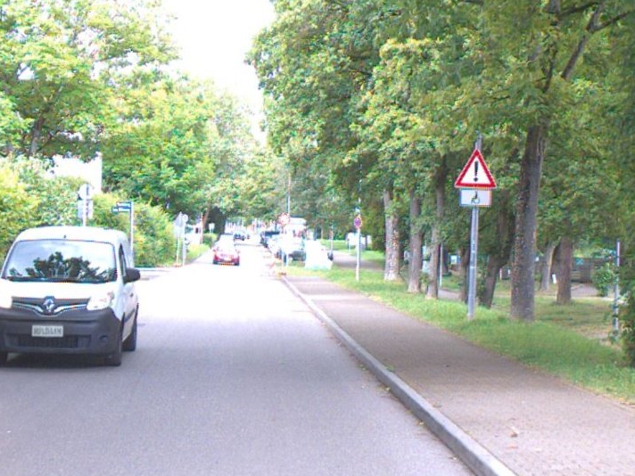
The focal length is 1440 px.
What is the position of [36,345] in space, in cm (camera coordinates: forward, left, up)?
(1884, 370, -134)

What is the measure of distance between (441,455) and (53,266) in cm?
1132

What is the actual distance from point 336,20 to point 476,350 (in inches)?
915

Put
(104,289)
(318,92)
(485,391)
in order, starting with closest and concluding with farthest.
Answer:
(485,391) < (104,289) < (318,92)

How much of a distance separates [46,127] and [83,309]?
1620 inches

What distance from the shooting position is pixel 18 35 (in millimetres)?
58650

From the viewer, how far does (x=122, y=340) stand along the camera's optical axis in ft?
62.5

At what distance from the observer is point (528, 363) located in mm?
18492

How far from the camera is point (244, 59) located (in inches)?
1743

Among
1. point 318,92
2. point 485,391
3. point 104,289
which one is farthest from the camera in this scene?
point 318,92

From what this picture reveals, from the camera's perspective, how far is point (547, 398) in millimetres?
14190

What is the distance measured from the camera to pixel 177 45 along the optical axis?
57267 millimetres

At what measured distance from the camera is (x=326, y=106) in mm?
43082

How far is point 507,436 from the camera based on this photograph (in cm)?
1128

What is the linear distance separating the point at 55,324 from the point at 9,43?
36961 millimetres

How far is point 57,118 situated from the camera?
198 ft

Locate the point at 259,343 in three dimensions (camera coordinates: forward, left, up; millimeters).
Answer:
(24010, 969, -1684)

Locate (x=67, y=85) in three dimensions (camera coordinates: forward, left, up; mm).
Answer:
(55495, 9657, 5628)

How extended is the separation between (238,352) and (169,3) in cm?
3698

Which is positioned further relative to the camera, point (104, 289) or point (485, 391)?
point (104, 289)

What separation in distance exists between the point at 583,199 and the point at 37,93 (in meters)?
27.9
